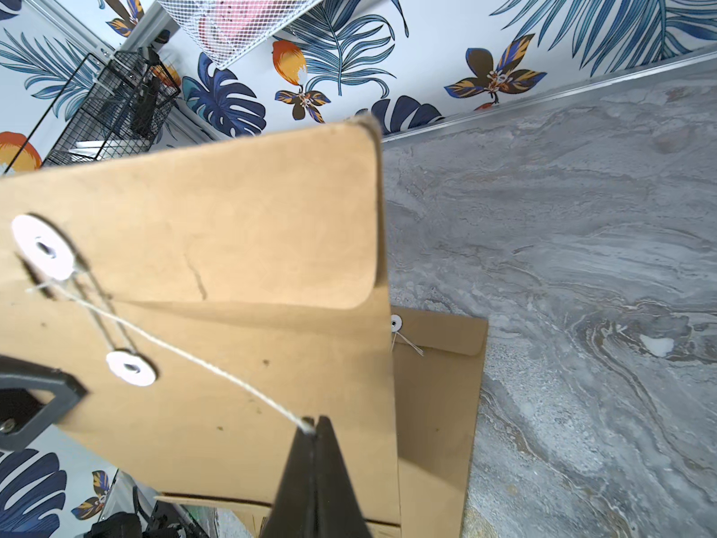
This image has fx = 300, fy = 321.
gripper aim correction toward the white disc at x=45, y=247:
9.9 cm left; 4.4 cm up
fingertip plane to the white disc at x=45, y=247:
3.6 cm
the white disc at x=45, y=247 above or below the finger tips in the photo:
above
